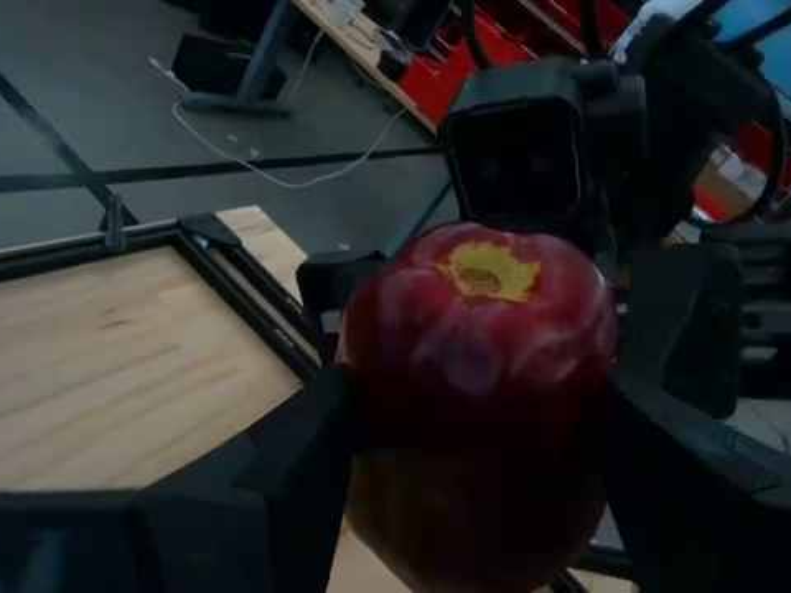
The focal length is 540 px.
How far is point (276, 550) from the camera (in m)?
0.063
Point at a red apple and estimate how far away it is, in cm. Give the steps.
Position in the image: (478, 338)
Opposite edges: (356, 400), (589, 418)
Span in the image = √((589 − 356)² + (418 − 400)²) = 234 px
True span ≈ 4.1 cm
Distance = focal length × true span / span in the image = 540 × 4.1 / 234 = 9.5 cm
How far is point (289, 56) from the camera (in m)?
3.228
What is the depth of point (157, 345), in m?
0.553
